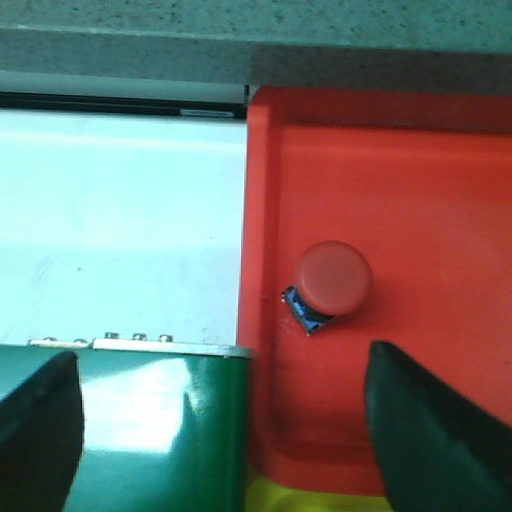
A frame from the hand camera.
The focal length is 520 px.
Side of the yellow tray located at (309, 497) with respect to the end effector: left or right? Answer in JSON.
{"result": "right"}
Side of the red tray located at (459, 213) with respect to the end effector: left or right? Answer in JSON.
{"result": "right"}
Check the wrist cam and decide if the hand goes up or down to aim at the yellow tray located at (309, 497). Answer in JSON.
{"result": "down"}
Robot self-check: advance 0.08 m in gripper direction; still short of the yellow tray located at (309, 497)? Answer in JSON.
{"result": true}
